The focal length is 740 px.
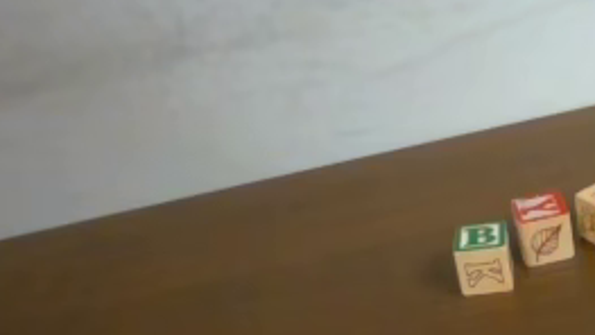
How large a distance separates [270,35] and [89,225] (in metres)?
0.229

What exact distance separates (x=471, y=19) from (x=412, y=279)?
0.239m

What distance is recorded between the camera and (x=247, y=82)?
2.027 feet

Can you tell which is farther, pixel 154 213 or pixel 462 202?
pixel 154 213

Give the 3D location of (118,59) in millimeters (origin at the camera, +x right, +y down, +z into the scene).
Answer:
(-135, -82, 619)

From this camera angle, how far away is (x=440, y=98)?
60.9 centimetres

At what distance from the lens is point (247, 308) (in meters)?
0.470

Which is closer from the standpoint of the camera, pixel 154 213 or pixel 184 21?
pixel 184 21

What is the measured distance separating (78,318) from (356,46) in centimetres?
28.8

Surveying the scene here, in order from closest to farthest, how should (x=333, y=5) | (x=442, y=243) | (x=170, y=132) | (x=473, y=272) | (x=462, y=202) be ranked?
(x=473, y=272) < (x=442, y=243) < (x=462, y=202) < (x=333, y=5) < (x=170, y=132)

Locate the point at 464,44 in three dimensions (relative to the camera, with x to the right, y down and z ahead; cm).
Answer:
(13.6, -9.9, 58.9)

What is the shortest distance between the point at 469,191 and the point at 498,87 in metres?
0.121

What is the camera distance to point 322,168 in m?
0.640

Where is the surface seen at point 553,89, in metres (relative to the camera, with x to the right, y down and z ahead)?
(0.214, -0.066, 0.598)

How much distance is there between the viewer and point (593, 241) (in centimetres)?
41.3

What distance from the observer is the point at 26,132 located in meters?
0.653

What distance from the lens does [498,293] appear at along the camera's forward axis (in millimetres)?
403

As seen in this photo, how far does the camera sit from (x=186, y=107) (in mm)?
632

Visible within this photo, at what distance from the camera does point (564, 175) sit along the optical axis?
50.5cm

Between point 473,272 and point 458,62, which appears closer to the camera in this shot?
point 473,272

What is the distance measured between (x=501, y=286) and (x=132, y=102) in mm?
358

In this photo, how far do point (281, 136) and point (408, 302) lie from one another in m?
0.248

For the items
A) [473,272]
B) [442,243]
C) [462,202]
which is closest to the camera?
[473,272]
